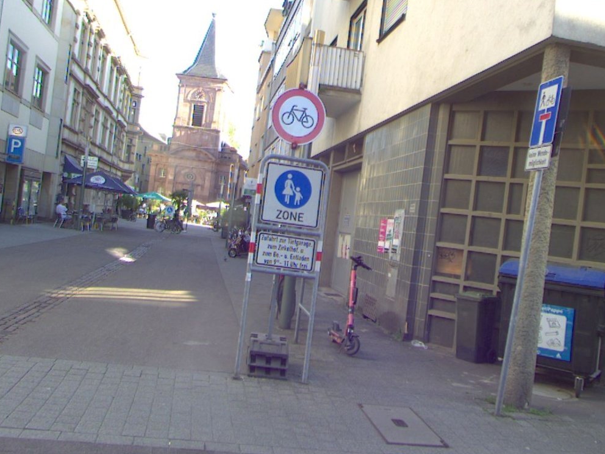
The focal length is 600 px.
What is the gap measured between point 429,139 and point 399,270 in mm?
2130

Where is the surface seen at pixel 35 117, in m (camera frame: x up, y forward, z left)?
(4.92, 27.91, 12.44)

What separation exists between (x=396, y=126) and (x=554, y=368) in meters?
5.23

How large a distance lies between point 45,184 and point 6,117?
874 centimetres

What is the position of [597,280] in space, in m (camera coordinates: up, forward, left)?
(-0.59, 6.91, -3.38)

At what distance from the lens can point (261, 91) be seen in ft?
145

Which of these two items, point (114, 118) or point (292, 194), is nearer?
point (292, 194)

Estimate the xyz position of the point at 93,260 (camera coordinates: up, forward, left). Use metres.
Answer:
(-0.92, 16.99, 5.90)

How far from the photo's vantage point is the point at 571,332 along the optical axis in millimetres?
7014

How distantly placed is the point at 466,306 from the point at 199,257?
1612cm

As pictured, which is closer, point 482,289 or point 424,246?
point 482,289

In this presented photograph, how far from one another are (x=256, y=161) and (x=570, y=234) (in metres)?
34.4

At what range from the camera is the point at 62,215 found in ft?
95.7

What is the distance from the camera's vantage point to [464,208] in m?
9.05

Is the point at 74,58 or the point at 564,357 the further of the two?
the point at 74,58

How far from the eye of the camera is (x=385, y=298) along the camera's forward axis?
34.6ft

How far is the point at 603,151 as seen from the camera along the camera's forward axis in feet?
26.2

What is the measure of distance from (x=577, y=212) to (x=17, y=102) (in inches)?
932

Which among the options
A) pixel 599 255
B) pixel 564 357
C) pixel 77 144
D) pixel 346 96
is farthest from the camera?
pixel 77 144

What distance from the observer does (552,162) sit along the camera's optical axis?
562 cm

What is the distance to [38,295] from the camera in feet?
32.1

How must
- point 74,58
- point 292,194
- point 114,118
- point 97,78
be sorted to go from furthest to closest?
point 114,118 > point 97,78 > point 74,58 > point 292,194

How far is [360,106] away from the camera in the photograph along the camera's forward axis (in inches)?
536
